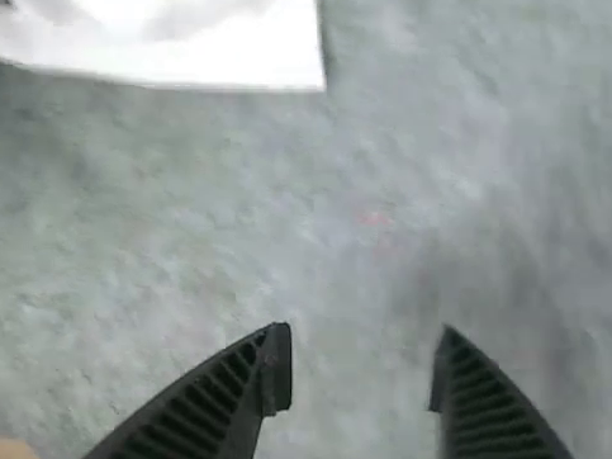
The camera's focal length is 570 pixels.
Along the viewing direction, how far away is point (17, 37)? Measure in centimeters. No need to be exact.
19 cm
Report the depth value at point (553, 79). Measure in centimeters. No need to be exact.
21 cm
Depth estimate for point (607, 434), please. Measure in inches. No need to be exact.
10 in
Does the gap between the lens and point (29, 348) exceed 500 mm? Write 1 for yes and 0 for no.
0
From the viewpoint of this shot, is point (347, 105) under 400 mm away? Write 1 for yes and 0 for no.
1
